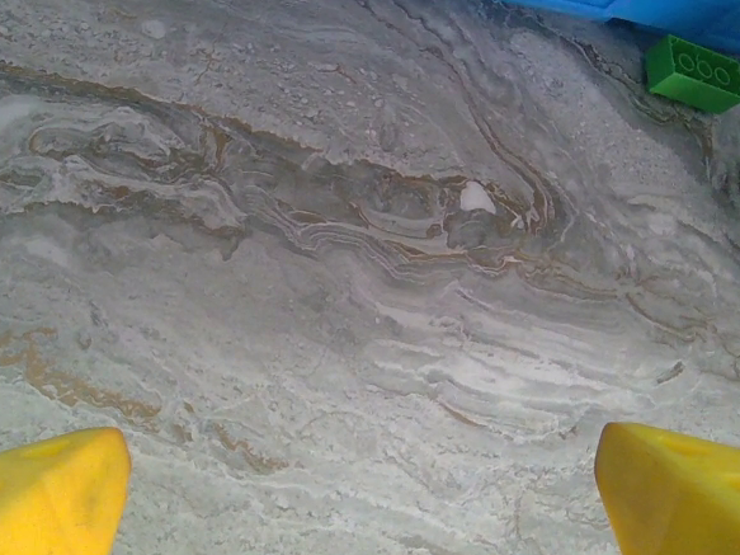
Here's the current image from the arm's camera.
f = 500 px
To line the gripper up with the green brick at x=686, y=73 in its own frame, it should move 21.4 cm right and 4.8 cm up.
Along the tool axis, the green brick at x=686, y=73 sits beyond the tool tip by 28.0 cm.
